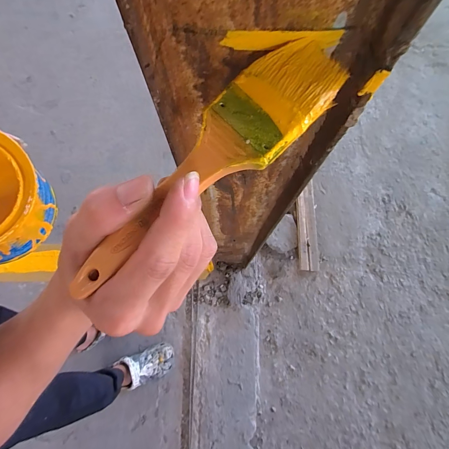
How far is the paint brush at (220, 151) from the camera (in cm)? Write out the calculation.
Opposite edges: (252, 32), (82, 299)
Real size parallel to the image plane ~ 16.8 cm
Size in the image = sqrt((252 - 82)**2 + (299 - 32)**2) = 317 px
Focal length ~ 290 px
Depth = focal length * real size / size in the image = 290 * 16.8 / 317 = 15.4 cm
